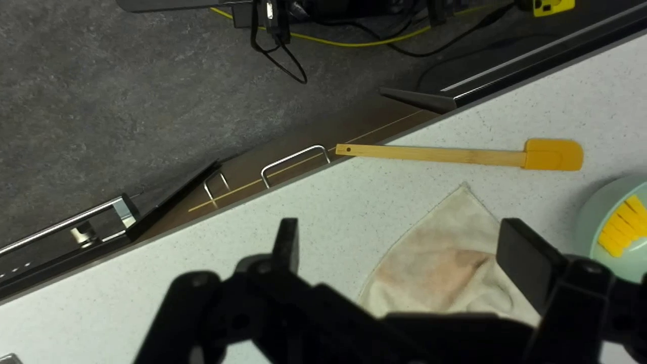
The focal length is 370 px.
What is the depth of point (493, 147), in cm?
43.7
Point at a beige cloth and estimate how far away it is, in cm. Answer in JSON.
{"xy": [438, 274], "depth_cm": 48.7}
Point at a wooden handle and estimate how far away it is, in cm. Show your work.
Pixel: (436, 154)
Endpoints: (335, 150), (525, 159)
Size in pixels = √((525 − 335)² + (159 − 150)²) = 190 px
Physical size ≈ 22.2 cm
Distance = focal length × physical size / size in pixels = 370 × 22.2 / 190 = 43.2 cm
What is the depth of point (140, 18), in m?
1.168
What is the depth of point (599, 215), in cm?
41.1
